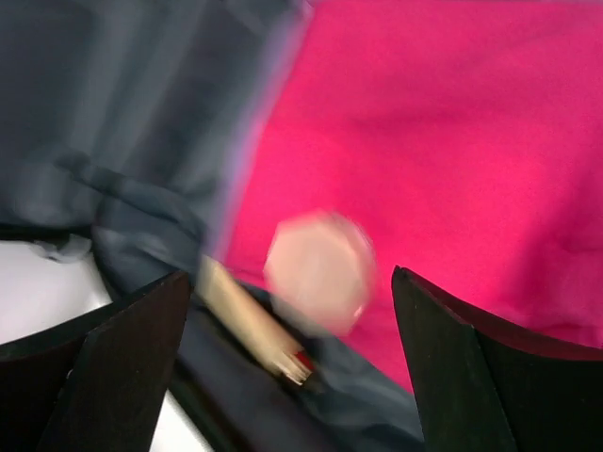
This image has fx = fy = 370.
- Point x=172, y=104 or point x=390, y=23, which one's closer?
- Point x=390, y=23 sits closer.
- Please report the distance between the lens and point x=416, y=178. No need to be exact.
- 25 cm or so.
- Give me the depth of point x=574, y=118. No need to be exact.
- Roughly 20 cm.
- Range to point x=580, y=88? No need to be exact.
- 20 cm.
